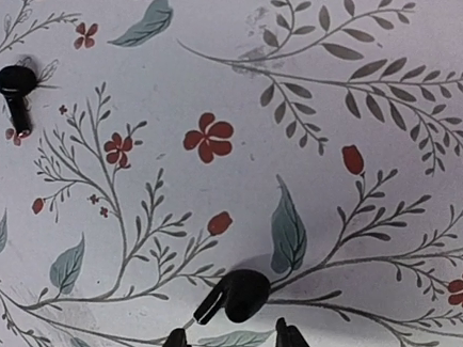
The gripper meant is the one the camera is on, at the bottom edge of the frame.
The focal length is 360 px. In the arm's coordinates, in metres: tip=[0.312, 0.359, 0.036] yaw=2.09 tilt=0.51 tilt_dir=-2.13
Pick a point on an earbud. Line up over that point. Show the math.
Earbud: pixel (242, 292)
Where the gripper would land: (246, 318)
Gap right in the image ≈ -0.001 m
Gap up in the image ≈ 0.008 m
Image right, in the arm's axes = (cos(yaw), sin(yaw)) = (cos(2.09), sin(2.09)) = (-0.496, 0.868)
Image up, in the arm's axes = (-sin(yaw), cos(yaw)) = (-0.868, -0.496)
Move = gap right · image right + gap up · image up = -0.001 · (-0.496, 0.868) + 0.008 · (-0.868, -0.496) = (-0.006, -0.005) m
Goal = tip + move = (0.312, 0.359) + (-0.006, -0.005) = (0.306, 0.354) m
Length of the move = √((-0.006)² + (-0.005)²) = 0.008 m
Lined up already (within 0.02 m)? 0.008 < 0.02, so yes
